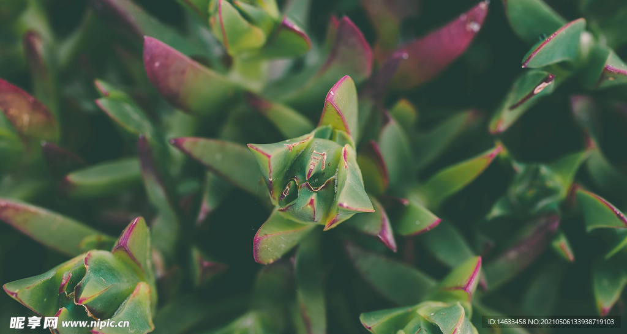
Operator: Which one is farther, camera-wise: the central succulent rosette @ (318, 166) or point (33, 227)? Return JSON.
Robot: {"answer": "point (33, 227)"}
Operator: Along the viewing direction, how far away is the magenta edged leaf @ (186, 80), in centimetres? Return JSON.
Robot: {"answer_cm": 25.3}
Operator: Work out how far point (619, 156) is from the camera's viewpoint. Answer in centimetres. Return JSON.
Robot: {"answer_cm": 28.7}
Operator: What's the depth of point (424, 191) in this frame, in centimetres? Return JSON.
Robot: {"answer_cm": 26.8}
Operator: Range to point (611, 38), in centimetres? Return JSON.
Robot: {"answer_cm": 27.0}
